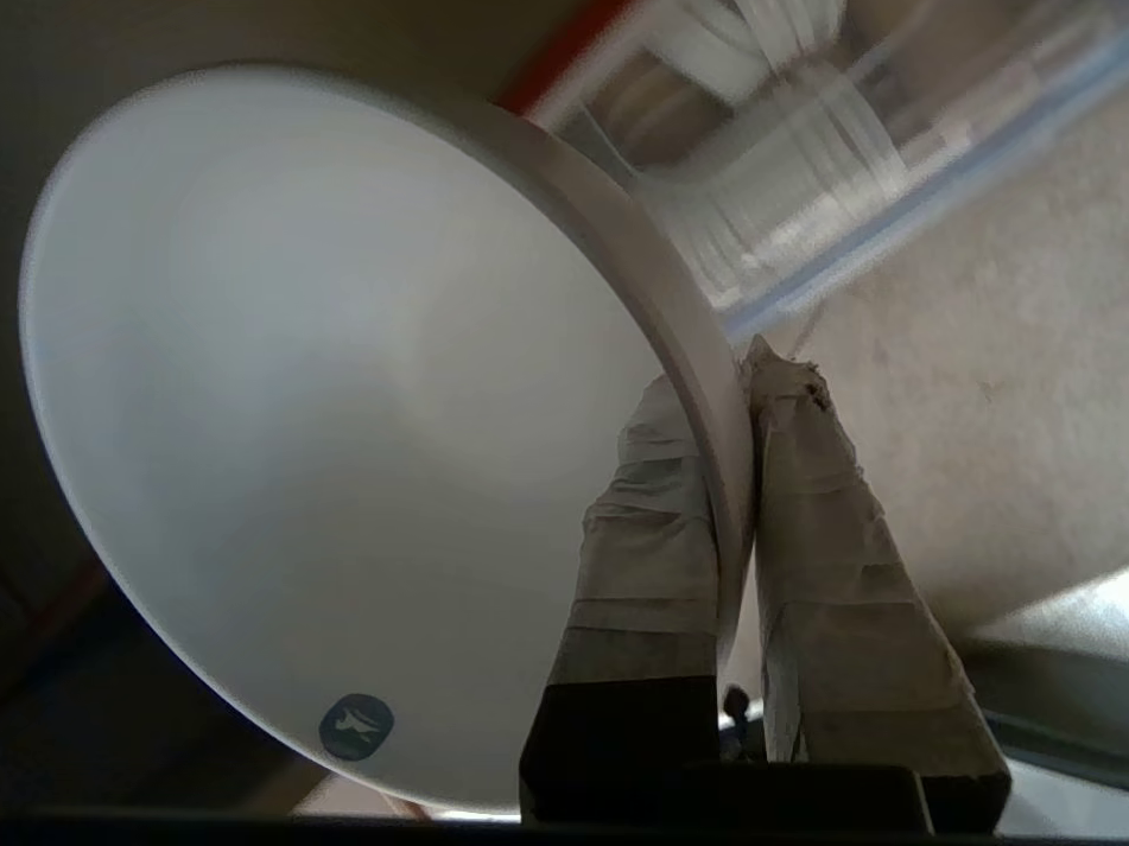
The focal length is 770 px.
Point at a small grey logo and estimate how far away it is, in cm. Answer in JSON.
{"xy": [359, 719], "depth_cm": 12.3}
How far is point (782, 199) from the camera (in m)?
0.352
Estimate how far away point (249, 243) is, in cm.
10.9
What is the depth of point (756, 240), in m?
0.360
